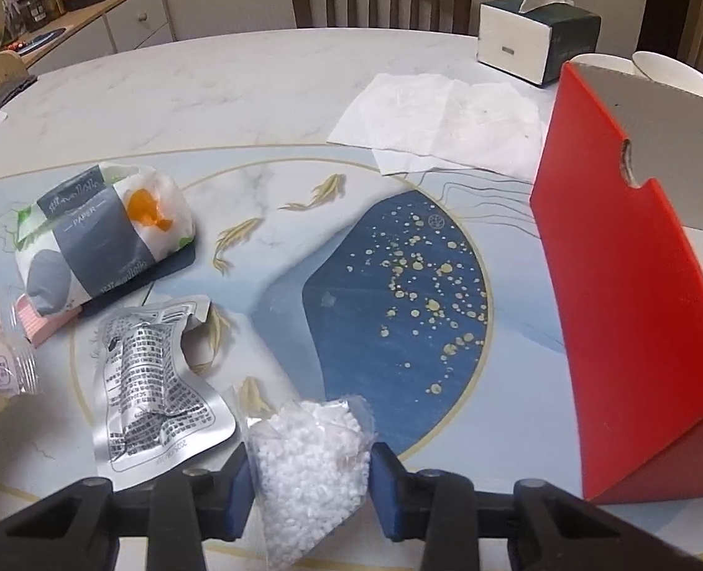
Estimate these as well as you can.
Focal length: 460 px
Locate a tissue pack and estimate the distance from the camera (cm).
(x=102, y=237), 23.1 cm
Depth reading at the table seen at (x=214, y=88)?
approximately 43.7 cm
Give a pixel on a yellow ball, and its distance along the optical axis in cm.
I don't see a yellow ball.
10 cm: is point (x=609, y=155) farther than that from the camera? True or false?
true
Give the pixel coordinates of any box.
(x=630, y=318)
How much is the distance from the pouch seen at (x=151, y=392) to point (x=406, y=491)?
approximately 14.6 cm
